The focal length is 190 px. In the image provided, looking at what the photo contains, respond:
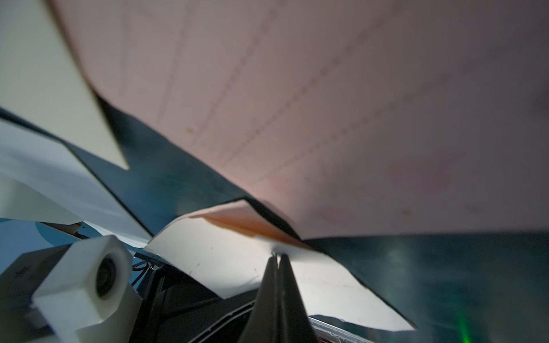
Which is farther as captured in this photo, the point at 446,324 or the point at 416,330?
the point at 416,330

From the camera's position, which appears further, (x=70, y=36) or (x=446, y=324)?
(x=446, y=324)

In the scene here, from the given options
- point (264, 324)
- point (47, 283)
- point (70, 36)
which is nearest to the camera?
point (70, 36)

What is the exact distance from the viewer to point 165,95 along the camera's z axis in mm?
40

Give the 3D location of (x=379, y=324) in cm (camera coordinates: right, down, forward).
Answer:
(7.6, 11.1, 14.0)

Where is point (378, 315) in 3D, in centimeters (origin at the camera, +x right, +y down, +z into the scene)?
(6.6, 9.1, 12.1)

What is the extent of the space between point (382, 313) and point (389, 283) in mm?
56

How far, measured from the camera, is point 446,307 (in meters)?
0.08

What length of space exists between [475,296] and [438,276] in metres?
0.02

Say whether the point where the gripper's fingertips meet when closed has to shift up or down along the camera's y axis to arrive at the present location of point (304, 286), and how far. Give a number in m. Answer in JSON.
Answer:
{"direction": "down", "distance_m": 0.023}

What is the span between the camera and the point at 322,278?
3.94 inches

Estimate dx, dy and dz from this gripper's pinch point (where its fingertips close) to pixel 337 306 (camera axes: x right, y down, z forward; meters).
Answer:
(0.044, 0.046, 0.041)

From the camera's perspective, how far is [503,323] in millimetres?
72

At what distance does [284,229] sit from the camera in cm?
7.3

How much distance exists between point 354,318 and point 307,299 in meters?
0.04

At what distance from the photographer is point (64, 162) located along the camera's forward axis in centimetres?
9.5

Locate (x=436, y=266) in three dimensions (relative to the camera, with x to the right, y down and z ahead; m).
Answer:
(0.048, 0.029, 0.057)

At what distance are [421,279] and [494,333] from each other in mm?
54

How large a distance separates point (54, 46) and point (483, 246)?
101 mm

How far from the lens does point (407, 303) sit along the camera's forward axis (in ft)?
0.30

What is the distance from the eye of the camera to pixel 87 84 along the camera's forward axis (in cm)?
4.4

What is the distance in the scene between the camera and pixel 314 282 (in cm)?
10.8

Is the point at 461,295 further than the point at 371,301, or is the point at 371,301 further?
the point at 371,301

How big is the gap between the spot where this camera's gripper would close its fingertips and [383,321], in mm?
95

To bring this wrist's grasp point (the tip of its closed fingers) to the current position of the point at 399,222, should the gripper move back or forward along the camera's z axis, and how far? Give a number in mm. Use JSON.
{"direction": "back", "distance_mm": 49}

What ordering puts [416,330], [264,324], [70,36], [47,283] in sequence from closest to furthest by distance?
[70,36] < [264,324] < [47,283] < [416,330]

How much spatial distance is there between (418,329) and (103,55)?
0.19 m
